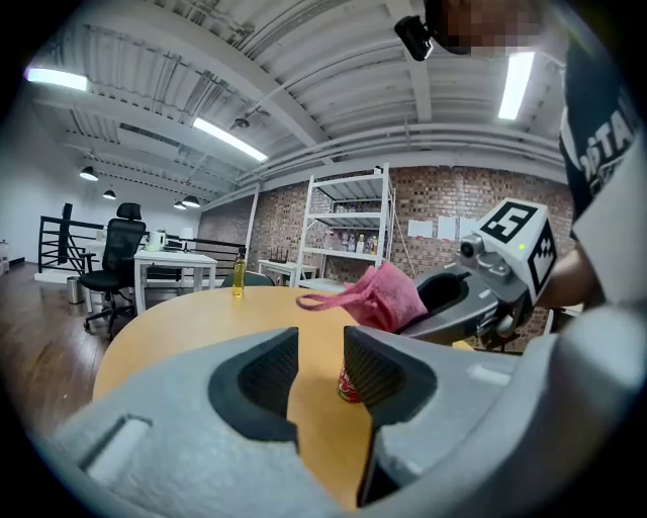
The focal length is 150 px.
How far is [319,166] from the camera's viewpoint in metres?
2.644

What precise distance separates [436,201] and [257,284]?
2179 mm

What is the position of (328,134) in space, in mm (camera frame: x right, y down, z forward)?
(102, -2042, 2189)

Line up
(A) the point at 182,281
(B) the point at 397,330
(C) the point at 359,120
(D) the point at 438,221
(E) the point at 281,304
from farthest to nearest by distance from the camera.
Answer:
1. (A) the point at 182,281
2. (C) the point at 359,120
3. (D) the point at 438,221
4. (E) the point at 281,304
5. (B) the point at 397,330

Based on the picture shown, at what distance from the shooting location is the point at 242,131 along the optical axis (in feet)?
6.845

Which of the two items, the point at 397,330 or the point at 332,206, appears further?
the point at 332,206

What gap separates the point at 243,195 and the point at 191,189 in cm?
261.4

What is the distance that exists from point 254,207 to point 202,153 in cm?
181.7

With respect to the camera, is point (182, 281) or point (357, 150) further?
point (182, 281)

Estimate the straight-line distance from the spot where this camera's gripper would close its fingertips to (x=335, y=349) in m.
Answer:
0.289

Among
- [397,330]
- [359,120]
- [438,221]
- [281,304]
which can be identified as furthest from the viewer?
[359,120]

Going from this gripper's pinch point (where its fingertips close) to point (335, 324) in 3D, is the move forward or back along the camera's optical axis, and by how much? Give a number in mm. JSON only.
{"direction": "forward", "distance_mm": 371}

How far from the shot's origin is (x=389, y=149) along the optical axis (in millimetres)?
1959

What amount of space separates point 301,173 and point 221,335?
3.156m

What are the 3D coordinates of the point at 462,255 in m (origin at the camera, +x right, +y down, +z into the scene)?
(0.162, 0.001, 0.139)

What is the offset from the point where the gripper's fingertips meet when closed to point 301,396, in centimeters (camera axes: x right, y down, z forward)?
(-4.0, 17.1, 8.0)

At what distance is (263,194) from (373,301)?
3.948m

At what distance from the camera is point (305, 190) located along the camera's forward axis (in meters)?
2.786

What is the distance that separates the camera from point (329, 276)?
238.3 cm

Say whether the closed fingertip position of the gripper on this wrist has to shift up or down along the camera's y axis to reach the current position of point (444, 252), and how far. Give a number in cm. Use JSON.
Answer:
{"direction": "up", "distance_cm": 7.9}

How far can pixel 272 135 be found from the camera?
2249mm

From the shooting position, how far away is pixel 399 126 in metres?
1.372

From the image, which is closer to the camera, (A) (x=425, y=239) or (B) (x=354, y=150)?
(A) (x=425, y=239)

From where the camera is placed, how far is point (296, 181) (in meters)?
2.914

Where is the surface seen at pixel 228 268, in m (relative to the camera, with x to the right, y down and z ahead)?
(-2.325, 0.352, 3.468)

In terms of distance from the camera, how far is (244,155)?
2.716m

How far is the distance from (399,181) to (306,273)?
195.8cm
